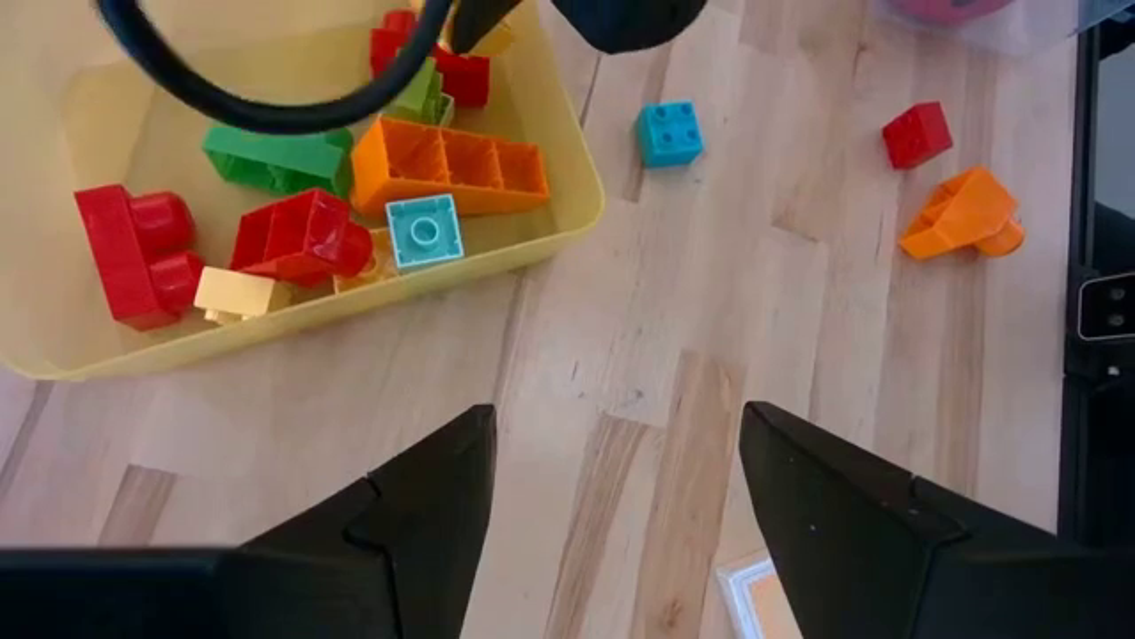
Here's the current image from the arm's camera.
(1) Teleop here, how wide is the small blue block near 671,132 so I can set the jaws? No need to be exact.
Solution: About 39 millimeters across.
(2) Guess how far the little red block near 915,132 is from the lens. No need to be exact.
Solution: It's 373 millimeters away.
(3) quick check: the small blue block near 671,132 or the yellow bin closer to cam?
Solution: It's the yellow bin.
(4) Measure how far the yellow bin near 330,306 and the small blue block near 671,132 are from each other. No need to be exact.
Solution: They're about 216 millimeters apart.
